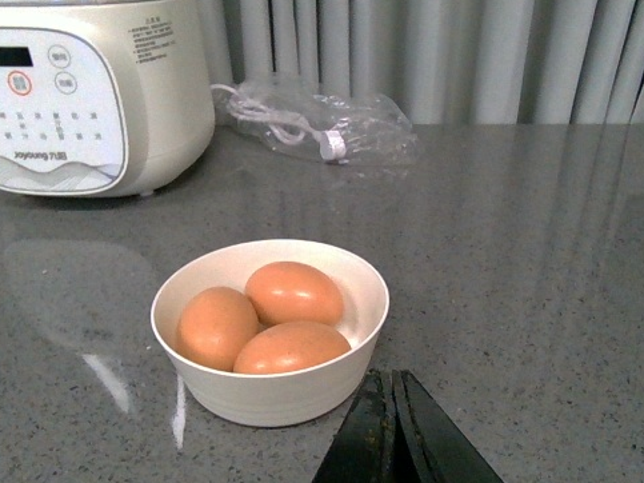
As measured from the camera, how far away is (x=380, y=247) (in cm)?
40.5

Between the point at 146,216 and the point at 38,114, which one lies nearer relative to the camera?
the point at 38,114

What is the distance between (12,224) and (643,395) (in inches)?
18.71

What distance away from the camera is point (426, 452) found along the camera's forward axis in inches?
2.89

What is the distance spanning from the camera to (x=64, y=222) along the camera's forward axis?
17.92 inches

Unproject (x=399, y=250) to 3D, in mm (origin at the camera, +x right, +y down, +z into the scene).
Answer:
(59, 7, 402)

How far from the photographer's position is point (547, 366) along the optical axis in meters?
0.283

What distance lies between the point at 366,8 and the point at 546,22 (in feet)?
0.759

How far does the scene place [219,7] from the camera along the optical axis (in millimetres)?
649

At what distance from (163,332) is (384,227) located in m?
0.229

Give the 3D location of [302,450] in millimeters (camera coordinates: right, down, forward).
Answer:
(-9, 95, 238)

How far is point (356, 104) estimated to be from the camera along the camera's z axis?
0.561 meters

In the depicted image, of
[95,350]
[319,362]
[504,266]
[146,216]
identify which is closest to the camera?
[319,362]

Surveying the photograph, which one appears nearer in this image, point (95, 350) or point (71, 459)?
point (71, 459)

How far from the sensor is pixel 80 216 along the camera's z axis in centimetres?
46.3

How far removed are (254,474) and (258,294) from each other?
96mm

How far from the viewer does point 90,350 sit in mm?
304

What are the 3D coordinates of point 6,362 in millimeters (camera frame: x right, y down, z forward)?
(-177, 68, 297)

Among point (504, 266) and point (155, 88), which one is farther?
point (155, 88)

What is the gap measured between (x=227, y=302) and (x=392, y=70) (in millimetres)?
519

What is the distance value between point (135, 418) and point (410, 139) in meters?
0.410

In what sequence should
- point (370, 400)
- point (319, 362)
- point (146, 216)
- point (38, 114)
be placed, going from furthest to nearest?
1. point (146, 216)
2. point (38, 114)
3. point (319, 362)
4. point (370, 400)

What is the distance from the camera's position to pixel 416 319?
324 millimetres
